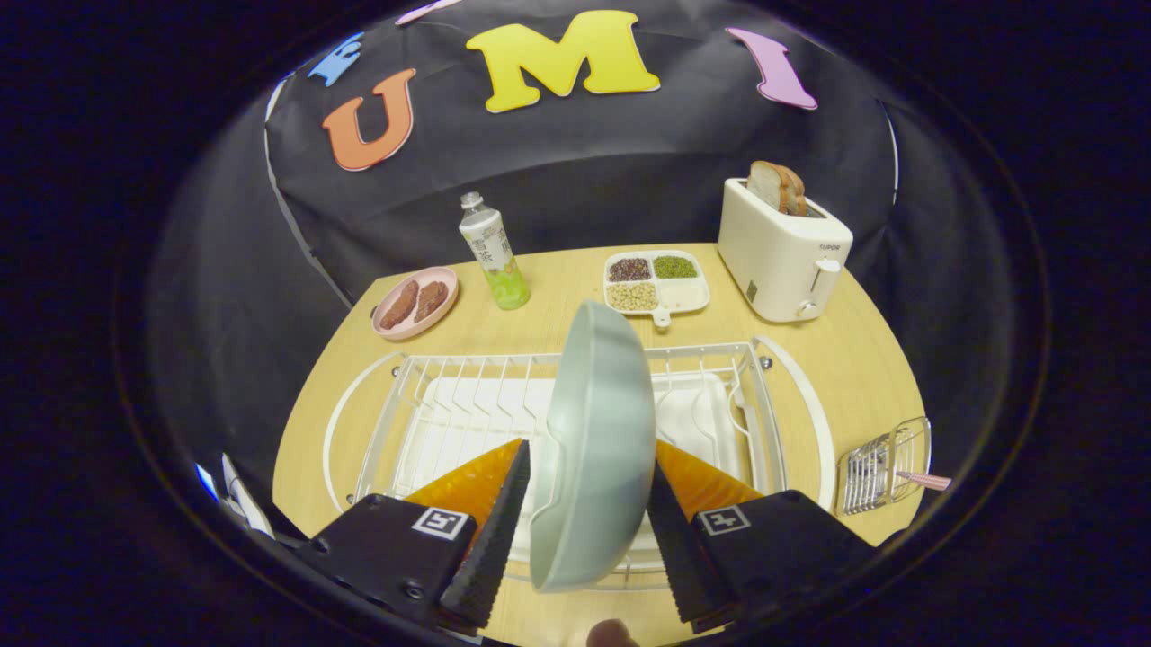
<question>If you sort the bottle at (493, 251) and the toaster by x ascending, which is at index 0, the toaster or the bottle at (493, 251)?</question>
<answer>the bottle</answer>
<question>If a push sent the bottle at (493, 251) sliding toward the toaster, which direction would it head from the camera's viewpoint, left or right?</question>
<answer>right</answer>
